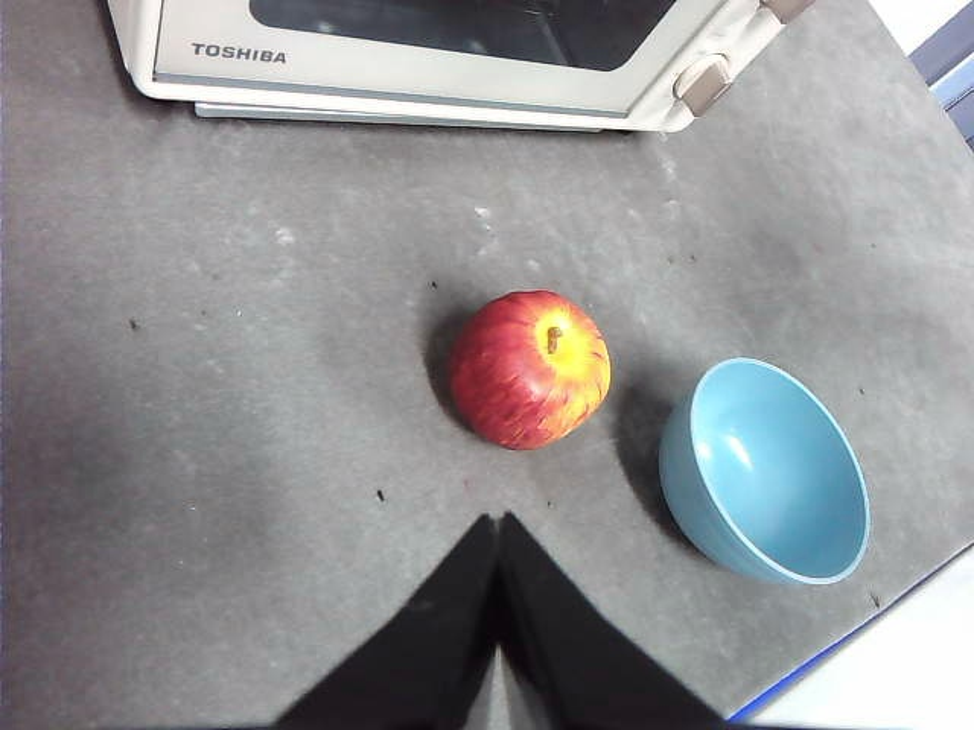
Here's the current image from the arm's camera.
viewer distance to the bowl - 42.0 centimeters
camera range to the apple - 30.5 centimeters
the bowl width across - 11.5 centimeters
